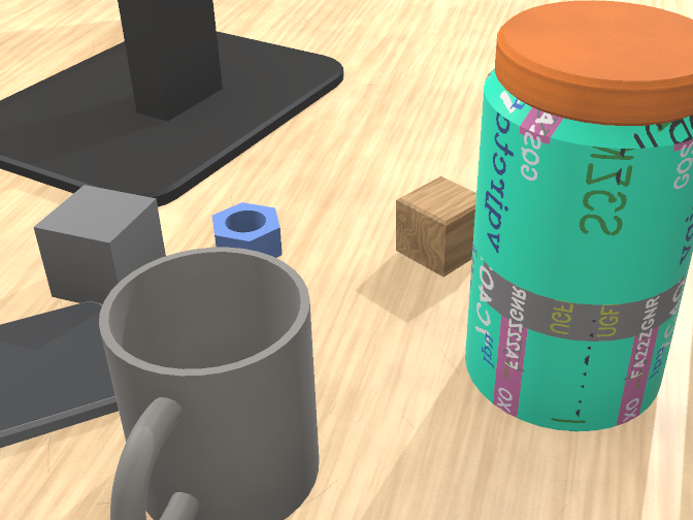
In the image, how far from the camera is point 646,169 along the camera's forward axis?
0.279m

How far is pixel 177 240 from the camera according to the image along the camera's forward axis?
0.471 metres

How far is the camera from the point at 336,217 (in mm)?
487

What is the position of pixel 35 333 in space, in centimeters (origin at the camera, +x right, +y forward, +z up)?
(-13.5, 39.9, -3.2)

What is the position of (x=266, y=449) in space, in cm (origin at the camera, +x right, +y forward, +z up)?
(-2.6, 29.9, -6.2)

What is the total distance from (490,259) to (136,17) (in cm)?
30.2

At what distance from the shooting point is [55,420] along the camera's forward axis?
0.358 metres

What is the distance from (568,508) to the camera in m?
0.323

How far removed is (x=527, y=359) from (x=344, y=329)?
0.334ft

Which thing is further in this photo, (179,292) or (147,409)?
(179,292)

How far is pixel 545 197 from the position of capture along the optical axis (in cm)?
29.4

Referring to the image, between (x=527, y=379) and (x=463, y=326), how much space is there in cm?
7.3

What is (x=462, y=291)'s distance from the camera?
0.430 meters

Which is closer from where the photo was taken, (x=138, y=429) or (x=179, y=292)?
(x=138, y=429)

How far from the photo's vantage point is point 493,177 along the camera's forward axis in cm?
31.1

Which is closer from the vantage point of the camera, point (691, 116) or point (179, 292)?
point (691, 116)

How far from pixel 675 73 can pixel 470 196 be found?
0.174 m

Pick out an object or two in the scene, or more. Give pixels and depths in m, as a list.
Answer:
- jar [589, 206]: 0.288 m
- monitor [164, 112]: 0.560 m
- nut [249, 222]: 0.466 m
- cube [97, 241]: 0.402 m
